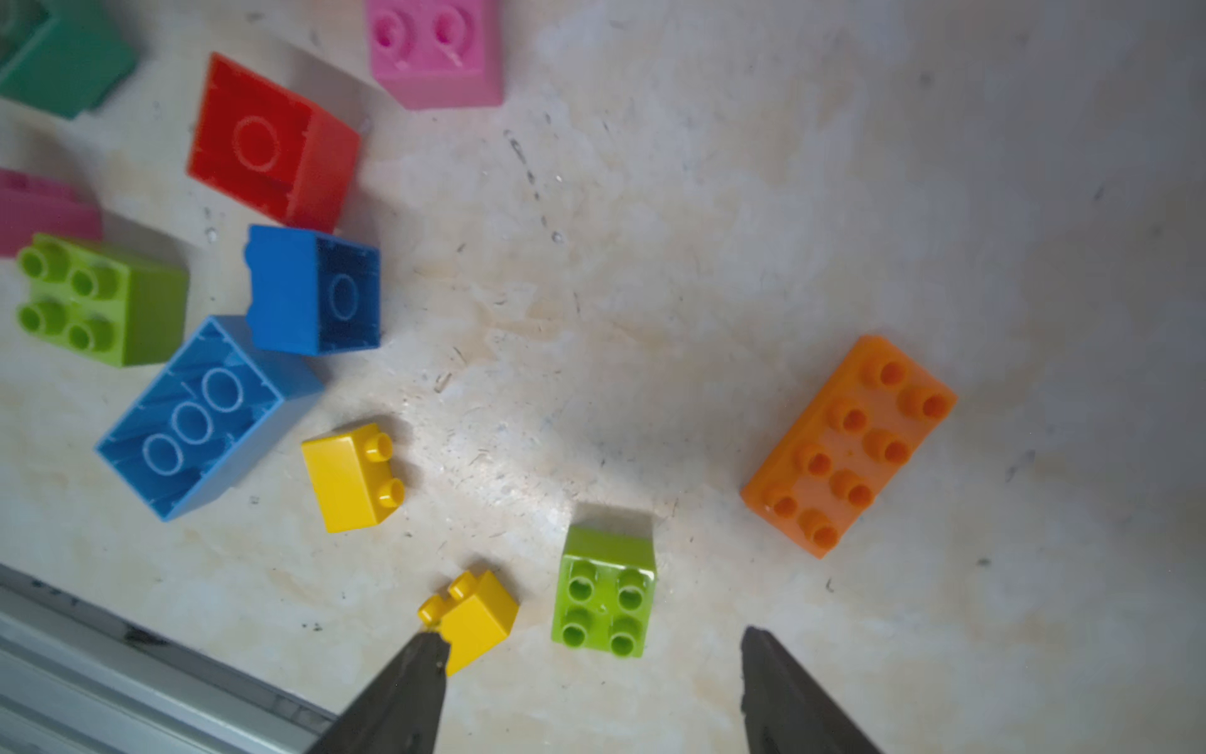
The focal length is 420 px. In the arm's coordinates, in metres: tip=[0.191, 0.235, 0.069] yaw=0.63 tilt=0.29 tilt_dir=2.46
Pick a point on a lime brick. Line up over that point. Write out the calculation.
Lime brick: at (603, 590)
Where the gripper would land: (608, 536)
Offset right in the image: about -0.001 m
Offset up in the image: about -0.013 m
Image right, in the arm's axes = (cos(yaw), sin(yaw)) = (cos(0.63), sin(0.63)) = (0.808, 0.589)
Image up, in the arm's axes = (-sin(yaw), cos(yaw)) = (-0.589, 0.808)
Move = offset right * image right + offset up * image up = -0.001 * (0.808, 0.589) + (-0.013) * (-0.589, 0.808) = (0.007, -0.011) m
New position = tip + move = (0.191, 0.235) + (0.007, -0.011) = (0.198, 0.224) m
Length of the move = sqrt(0.007^2 + (-0.011)^2) = 0.013 m
Lined up before moving (within 0.02 m)? 0.013 < 0.02, so yes
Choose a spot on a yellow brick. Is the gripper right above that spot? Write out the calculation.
Yellow brick: at (471, 618)
Where the gripper would land: (608, 536)
Offset right in the image: about -0.048 m
Offset up in the image: about -0.030 m
Image right, in the arm's axes = (cos(yaw), sin(yaw)) = (cos(0.63), sin(0.63)) = (0.808, 0.589)
Image up, in the arm's axes = (-sin(yaw), cos(yaw)) = (-0.589, 0.808)
Move = offset right * image right + offset up * image up = -0.048 * (0.808, 0.589) + (-0.030) * (-0.589, 0.808) = (-0.021, -0.053) m
New position = tip + move = (0.191, 0.235) + (-0.021, -0.053) = (0.170, 0.182) m
Length of the move = sqrt((-0.021)^2 + (-0.053)^2) = 0.057 m
Lined up (within 0.02 m)? 0.057 >= 0.02, so no
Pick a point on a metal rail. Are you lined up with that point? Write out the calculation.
Metal rail: at (98, 685)
Where the gripper would land: (608, 536)
Offset right in the image: about -0.224 m
Offset up in the image: about -0.082 m
Image right, in the arm's axes = (cos(yaw), sin(yaw)) = (cos(0.63), sin(0.63)) = (0.808, 0.589)
Image up, in the arm's axes = (-sin(yaw), cos(yaw)) = (-0.589, 0.808)
Move = offset right * image right + offset up * image up = -0.224 * (0.808, 0.589) + (-0.082) * (-0.589, 0.808) = (-0.133, -0.198) m
New position = tip + move = (0.191, 0.235) + (-0.133, -0.198) = (0.058, 0.037) m
Length of the move = sqrt((-0.133)^2 + (-0.198)^2) = 0.239 m
Lined up (within 0.02 m)? 0.239 >= 0.02, so no
